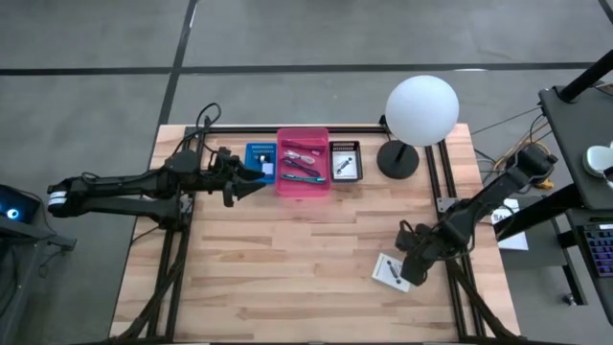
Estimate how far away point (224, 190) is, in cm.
69.9
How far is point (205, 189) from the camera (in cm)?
76.8
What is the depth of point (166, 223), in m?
0.906
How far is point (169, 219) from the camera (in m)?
0.904
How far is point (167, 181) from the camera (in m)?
0.745
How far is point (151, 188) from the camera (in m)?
0.733
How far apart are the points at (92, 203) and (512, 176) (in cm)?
102.2
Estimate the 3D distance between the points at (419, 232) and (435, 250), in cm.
17.2
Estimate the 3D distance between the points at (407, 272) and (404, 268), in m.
0.015
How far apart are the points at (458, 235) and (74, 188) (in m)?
0.907
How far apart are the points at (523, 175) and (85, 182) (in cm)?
100.4
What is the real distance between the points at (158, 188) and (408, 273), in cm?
68.5
